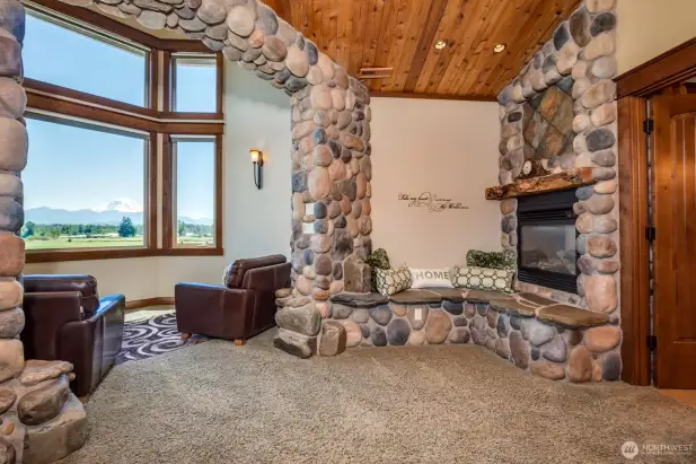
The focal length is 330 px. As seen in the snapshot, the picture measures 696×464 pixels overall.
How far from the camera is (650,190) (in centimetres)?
252

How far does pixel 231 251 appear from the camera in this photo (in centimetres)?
513

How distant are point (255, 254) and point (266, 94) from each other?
246 centimetres

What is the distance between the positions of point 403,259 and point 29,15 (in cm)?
573

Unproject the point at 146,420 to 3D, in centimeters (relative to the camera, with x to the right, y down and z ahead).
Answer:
(-125, 117, 202)

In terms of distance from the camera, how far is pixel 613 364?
2.60 meters

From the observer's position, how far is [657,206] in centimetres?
248

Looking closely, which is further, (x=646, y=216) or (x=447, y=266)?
(x=447, y=266)

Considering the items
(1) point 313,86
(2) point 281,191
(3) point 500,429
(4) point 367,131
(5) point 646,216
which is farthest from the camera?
(2) point 281,191

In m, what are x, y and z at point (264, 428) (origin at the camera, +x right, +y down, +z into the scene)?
(-0.50, 1.16, 1.94)

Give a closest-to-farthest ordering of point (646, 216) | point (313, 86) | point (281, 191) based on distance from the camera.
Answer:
1. point (646, 216)
2. point (313, 86)
3. point (281, 191)

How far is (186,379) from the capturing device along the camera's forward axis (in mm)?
2602

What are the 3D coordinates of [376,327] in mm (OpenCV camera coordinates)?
(287, 981, 3360)

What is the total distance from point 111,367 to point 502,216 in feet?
14.3

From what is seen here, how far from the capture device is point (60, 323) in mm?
2149

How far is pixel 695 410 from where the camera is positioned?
7.07ft

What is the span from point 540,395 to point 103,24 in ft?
22.1

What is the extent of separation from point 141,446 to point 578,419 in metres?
2.56

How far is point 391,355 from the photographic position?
313 cm

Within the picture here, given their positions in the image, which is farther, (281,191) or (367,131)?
(281,191)

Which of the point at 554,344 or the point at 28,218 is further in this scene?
the point at 28,218

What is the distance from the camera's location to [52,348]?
2139 mm

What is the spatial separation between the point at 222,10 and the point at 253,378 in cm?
279
